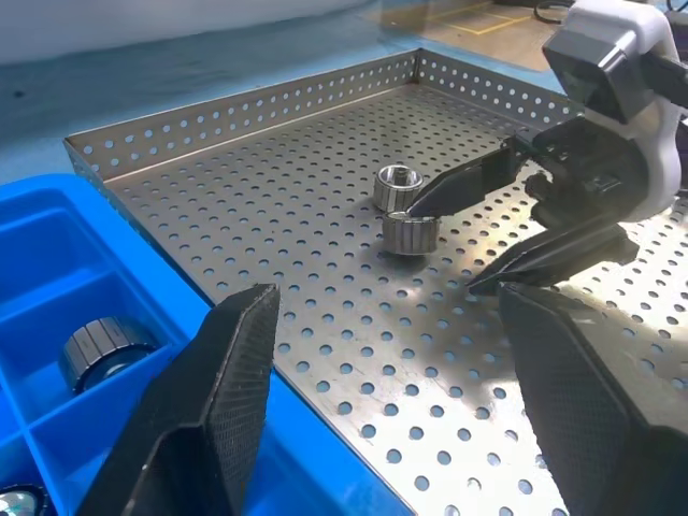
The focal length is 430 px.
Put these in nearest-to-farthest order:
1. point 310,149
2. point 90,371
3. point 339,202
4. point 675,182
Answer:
1. point 90,371
2. point 675,182
3. point 339,202
4. point 310,149

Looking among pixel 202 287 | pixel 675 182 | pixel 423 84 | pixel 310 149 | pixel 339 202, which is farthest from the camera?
pixel 423 84

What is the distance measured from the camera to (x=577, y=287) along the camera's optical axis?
25.3 cm

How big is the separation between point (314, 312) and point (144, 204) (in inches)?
6.58

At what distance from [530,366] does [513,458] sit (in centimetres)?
10.8

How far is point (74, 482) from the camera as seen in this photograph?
0.15 metres

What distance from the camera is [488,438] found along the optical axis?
180 mm

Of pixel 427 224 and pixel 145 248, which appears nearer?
pixel 145 248

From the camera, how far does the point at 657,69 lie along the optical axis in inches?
6.25

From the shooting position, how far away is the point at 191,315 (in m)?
0.15

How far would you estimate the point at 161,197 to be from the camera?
31.6cm

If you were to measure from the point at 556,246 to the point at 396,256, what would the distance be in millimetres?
100

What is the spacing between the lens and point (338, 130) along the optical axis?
1.358ft

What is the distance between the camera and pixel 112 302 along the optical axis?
191 millimetres

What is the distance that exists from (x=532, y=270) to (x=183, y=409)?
0.17m

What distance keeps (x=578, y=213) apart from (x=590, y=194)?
0.01 m

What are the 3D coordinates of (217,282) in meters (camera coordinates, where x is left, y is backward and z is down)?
(0.074, -0.249, 0.012)

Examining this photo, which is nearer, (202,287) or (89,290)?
(89,290)

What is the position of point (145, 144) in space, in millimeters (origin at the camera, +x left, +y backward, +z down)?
(159, -337, -95)

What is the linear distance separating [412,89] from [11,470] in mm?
498

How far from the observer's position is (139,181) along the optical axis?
33.3cm

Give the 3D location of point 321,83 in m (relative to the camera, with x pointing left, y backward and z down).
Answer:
(0.020, -0.424, -0.182)

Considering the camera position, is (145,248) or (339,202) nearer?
(145,248)
